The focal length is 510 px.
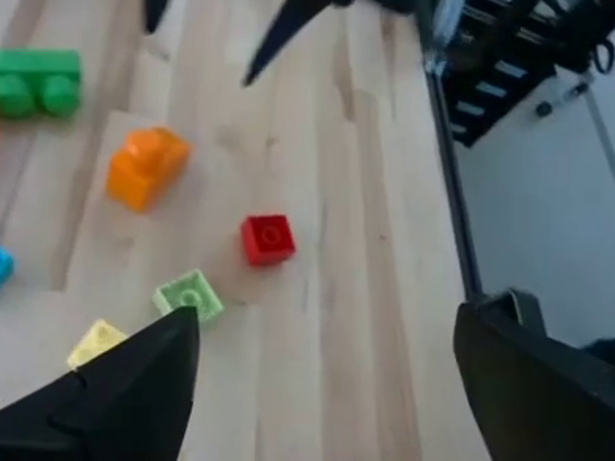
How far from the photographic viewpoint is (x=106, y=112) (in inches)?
15.41

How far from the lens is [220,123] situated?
432mm

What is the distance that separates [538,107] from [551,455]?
2648 millimetres

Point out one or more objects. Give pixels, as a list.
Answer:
- yellow block [98, 340]

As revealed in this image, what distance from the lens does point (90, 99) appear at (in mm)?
390

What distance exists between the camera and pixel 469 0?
0.672m

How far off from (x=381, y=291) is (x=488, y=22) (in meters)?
0.444

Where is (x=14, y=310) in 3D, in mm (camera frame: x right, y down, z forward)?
(-177, 48, 298)

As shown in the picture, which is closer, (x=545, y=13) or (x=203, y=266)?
(x=203, y=266)

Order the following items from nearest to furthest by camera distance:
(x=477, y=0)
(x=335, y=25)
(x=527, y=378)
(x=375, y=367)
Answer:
(x=527, y=378)
(x=375, y=367)
(x=335, y=25)
(x=477, y=0)

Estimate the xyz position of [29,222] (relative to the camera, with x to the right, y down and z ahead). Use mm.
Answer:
(-183, -5, 326)

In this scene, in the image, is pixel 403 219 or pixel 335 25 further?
pixel 335 25

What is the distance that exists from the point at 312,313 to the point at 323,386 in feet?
0.174

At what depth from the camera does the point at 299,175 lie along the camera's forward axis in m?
0.440

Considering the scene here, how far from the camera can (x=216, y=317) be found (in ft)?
1.144

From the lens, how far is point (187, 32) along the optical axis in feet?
1.542

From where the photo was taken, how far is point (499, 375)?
0.090m

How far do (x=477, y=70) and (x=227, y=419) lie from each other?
604mm
